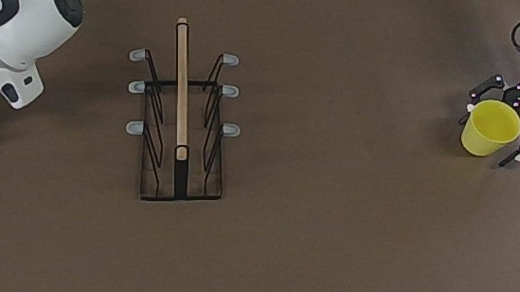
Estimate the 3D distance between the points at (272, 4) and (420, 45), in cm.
30.0
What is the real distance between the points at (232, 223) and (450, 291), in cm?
33.5
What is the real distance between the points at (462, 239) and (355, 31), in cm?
43.6
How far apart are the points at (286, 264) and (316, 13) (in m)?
0.526
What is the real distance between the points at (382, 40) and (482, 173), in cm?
30.8
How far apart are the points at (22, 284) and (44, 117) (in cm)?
29.2
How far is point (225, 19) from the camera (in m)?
1.172
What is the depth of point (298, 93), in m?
1.071
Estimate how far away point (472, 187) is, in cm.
96.3
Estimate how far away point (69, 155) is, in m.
0.989
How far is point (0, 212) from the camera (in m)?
0.922
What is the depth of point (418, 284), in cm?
86.7
